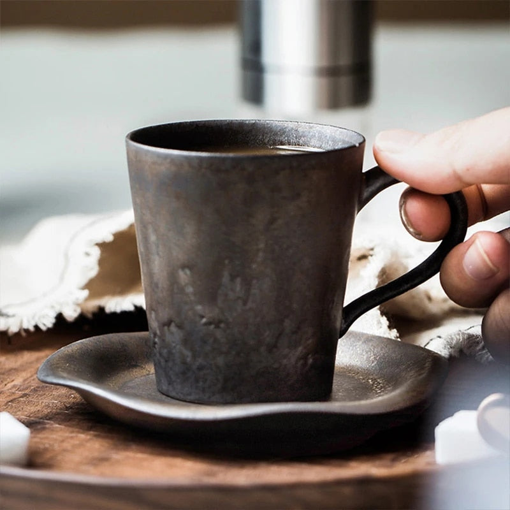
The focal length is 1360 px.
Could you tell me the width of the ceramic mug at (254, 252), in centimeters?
7.8 centimeters
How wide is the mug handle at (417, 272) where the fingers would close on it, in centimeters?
3.0 centimeters
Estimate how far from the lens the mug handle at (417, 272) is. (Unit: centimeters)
40.5 centimeters
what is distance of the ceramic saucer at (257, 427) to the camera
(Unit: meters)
0.357 meters
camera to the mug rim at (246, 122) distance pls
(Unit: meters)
0.415 meters
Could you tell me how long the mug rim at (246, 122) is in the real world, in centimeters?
7.0 centimeters
